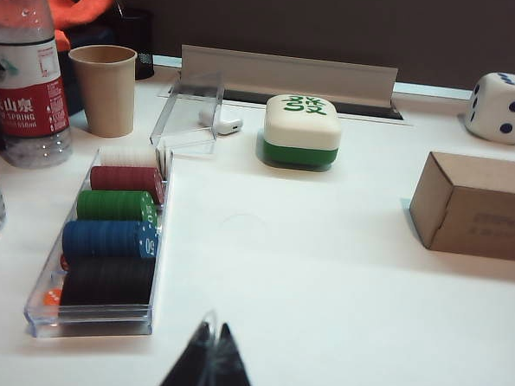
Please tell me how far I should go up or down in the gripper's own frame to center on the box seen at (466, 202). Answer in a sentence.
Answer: It's 0.095 m down.
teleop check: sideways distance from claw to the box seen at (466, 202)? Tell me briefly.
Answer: Something like 0.185 m right.
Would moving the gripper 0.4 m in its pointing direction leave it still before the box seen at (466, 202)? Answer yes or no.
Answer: no
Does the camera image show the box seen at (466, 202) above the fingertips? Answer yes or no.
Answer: Yes.
